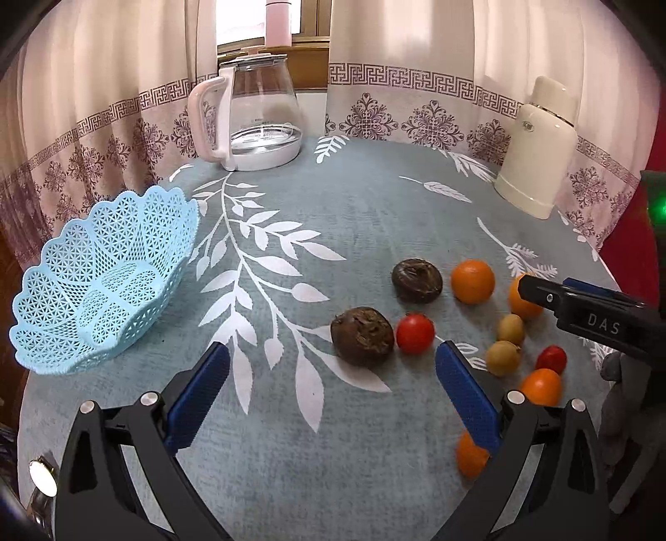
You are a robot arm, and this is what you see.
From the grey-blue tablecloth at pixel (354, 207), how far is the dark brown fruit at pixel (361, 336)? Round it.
approx. 18 cm

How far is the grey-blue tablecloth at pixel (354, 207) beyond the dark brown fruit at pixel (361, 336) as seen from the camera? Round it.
approx. 14 cm

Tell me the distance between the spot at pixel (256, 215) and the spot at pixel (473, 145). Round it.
approx. 55 cm

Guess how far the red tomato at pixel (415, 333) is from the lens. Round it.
approx. 16 cm

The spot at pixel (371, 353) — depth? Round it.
approx. 15 cm

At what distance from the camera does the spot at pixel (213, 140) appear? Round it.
approx. 33 cm

